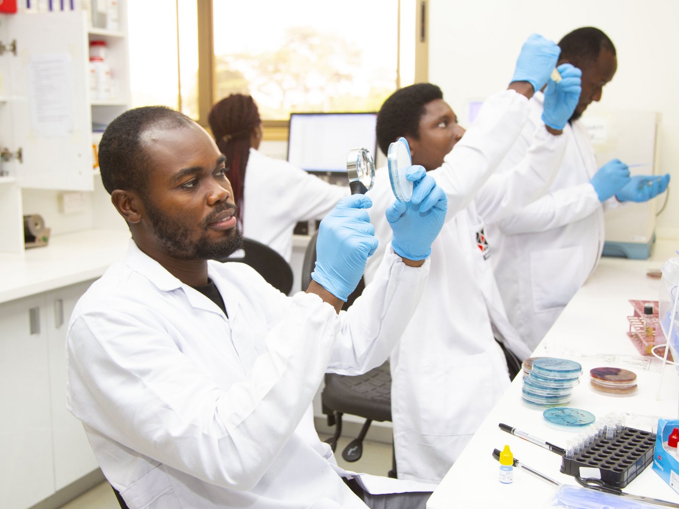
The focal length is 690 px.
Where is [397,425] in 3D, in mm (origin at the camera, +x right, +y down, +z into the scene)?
(137, 408, 1642)

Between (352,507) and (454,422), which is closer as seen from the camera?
(352,507)

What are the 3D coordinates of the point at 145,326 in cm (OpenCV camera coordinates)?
(-28, 10, 99)

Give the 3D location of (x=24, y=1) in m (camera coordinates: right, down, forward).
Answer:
(-1.21, -0.97, 2.62)

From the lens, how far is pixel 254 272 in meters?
1.39

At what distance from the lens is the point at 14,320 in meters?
2.18

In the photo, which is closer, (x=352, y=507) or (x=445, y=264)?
(x=352, y=507)

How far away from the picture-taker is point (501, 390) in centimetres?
164

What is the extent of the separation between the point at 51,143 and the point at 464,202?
1.75 meters

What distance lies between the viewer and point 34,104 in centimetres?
262

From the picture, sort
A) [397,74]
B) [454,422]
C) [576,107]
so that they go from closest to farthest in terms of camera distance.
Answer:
[454,422]
[576,107]
[397,74]

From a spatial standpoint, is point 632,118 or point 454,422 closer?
point 454,422

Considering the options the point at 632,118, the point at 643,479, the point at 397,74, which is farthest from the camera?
the point at 397,74

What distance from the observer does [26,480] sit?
2.21m

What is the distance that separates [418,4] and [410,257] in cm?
219

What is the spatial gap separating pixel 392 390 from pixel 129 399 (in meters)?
0.86

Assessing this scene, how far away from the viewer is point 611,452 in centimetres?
101

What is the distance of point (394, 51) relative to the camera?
3.38 m

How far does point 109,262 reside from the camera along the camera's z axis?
8.21 feet

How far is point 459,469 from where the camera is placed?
3.32 feet

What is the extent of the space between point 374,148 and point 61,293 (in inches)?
62.3

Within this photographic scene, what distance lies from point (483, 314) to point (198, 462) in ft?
3.23

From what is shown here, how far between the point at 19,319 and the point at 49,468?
1.71ft
